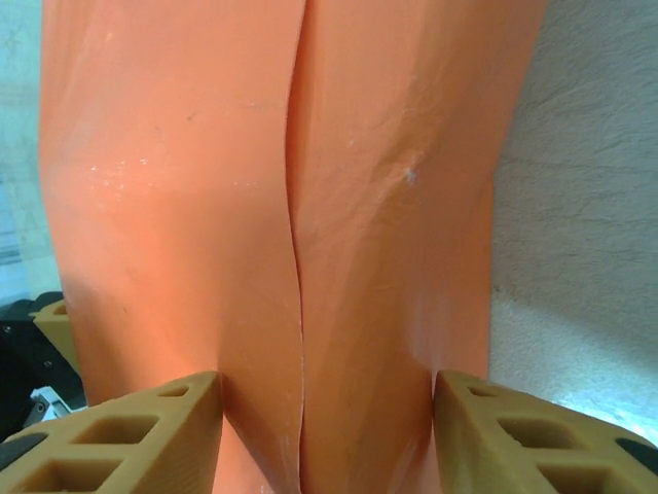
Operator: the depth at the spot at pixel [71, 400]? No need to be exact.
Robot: ~21 cm.
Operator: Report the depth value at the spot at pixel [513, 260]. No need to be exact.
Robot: ~11 cm.
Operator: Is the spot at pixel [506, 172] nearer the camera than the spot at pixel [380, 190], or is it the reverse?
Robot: The spot at pixel [380, 190].
